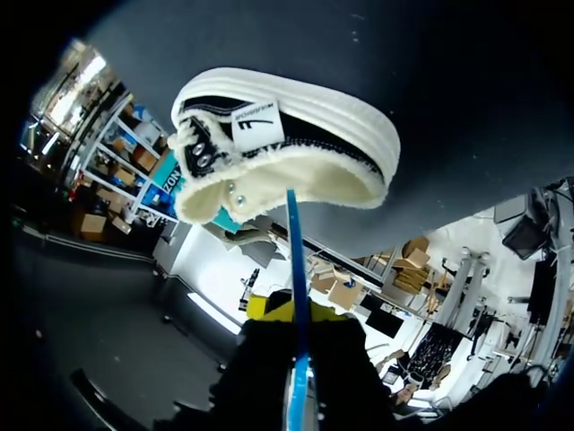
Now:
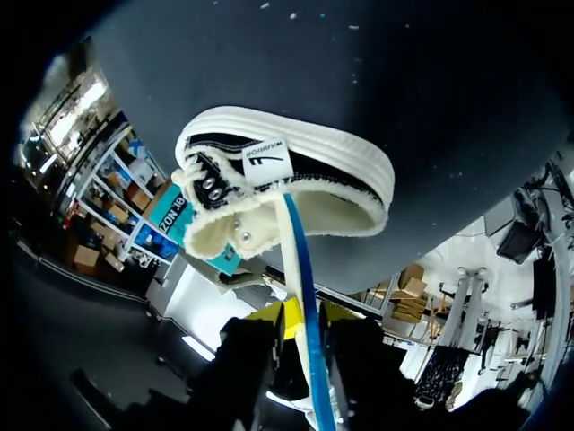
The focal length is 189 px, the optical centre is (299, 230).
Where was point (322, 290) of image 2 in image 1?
[325, 250]
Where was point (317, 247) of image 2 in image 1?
[318, 212]
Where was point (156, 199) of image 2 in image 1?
[162, 160]
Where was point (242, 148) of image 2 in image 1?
[232, 111]
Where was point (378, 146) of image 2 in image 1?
[382, 111]
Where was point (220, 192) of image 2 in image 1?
[208, 158]
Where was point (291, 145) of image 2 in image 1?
[285, 107]
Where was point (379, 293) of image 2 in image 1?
[383, 258]
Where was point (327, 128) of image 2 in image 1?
[324, 89]
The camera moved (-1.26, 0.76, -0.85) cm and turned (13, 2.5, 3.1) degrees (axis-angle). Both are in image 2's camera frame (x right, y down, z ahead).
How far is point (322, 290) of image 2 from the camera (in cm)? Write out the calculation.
Same point in image 1: (325, 250)
Lens distortion: small
Corrected for the turn = (325, 250) rotated by (-13, -2.5, -3.1) degrees = (320, 294)
Parallax in y = 294 − 290 = 4 px, too small to triangulate
Depth by eye ≈ 132.5 cm
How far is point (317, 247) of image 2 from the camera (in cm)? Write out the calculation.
Same point in image 1: (318, 212)
Lens distortion: small
Corrected for the turn = (318, 212) rotated by (-13, -2.5, -3.1) degrees = (310, 254)
Parallax in x = 310 − 317 = -7 px, too small to triangulate
Depth by eye ≈ 37.9 cm
